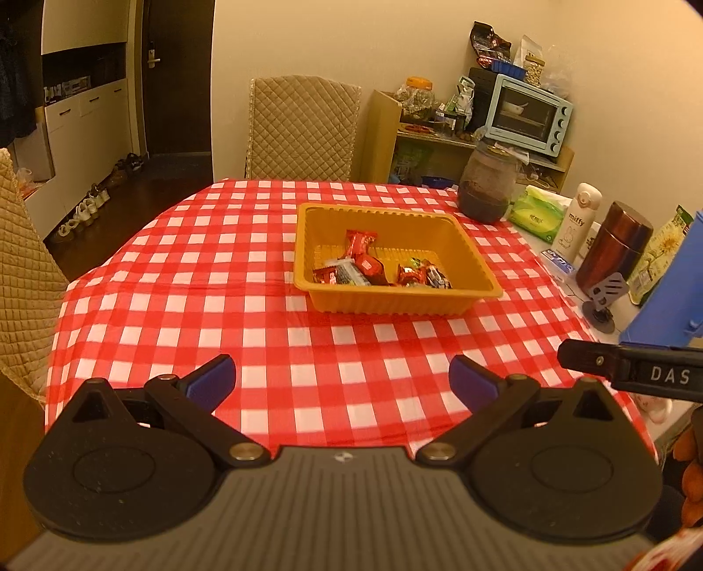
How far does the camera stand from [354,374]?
0.360 meters

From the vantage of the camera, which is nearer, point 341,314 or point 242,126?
point 341,314

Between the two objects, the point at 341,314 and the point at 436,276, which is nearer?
the point at 341,314

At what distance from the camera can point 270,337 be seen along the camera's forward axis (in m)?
0.384

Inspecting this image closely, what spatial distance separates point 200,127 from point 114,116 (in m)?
0.852

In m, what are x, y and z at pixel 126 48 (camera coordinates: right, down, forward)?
(-1.938, -2.051, 1.897)

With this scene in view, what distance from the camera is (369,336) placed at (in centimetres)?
40.5

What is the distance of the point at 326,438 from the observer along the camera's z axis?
29.4 centimetres

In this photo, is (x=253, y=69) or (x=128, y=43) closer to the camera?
(x=253, y=69)

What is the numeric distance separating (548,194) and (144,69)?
10.844 ft

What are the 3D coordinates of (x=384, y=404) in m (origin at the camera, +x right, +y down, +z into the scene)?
(0.045, 0.137, 0.332)

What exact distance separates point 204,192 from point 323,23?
101.5cm

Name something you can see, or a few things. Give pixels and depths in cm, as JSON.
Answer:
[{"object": "snacks", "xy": [374, 272], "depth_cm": 45.3}, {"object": "tray", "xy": [444, 303], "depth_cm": 41.9}]

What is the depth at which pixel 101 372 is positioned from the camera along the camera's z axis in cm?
29.9

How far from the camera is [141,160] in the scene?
8.204 ft

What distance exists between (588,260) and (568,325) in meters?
0.190

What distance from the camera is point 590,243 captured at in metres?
0.624

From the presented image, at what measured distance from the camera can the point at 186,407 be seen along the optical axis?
0.075 m
